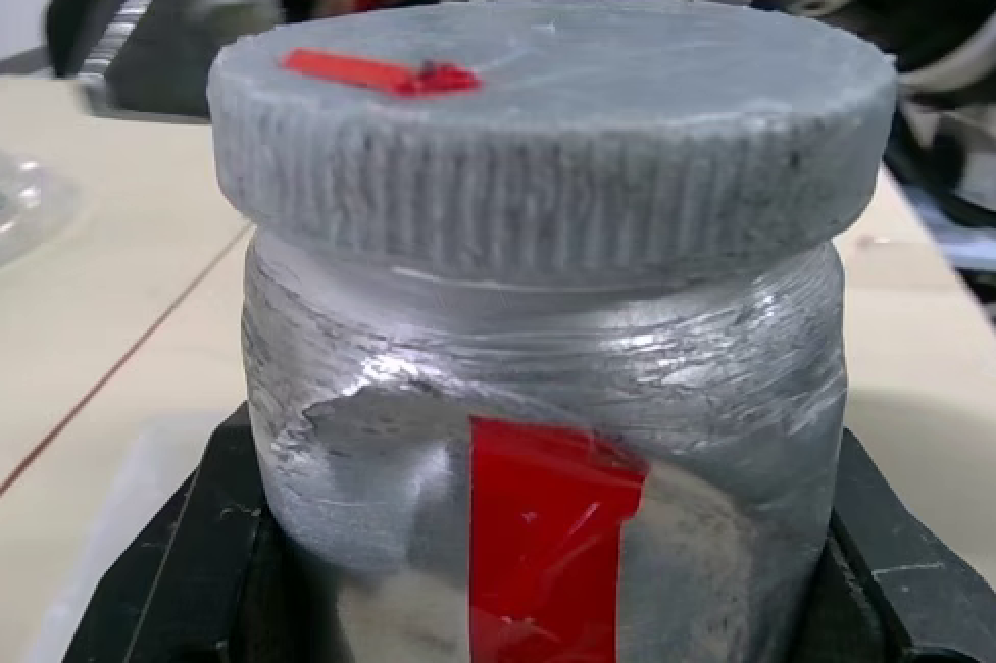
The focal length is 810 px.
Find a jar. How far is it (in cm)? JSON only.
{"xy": [543, 355], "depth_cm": 5.4}
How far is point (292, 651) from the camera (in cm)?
7.3
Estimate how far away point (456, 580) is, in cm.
6.0
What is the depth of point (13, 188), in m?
0.416
